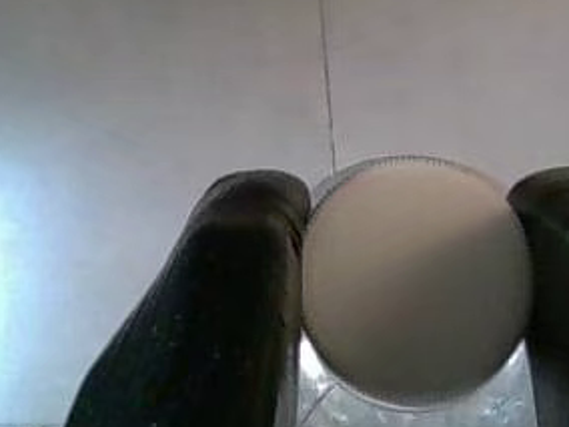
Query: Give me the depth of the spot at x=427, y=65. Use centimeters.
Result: 64.7 centimeters.
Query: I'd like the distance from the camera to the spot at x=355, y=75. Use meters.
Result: 0.667 meters.
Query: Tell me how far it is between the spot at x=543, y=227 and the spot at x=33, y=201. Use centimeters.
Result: 73.7 centimeters.
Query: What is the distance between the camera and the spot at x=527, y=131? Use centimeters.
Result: 62.7 centimeters.
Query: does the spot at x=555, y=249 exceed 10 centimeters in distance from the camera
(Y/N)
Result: N.
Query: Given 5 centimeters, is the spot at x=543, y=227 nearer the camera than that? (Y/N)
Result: N.
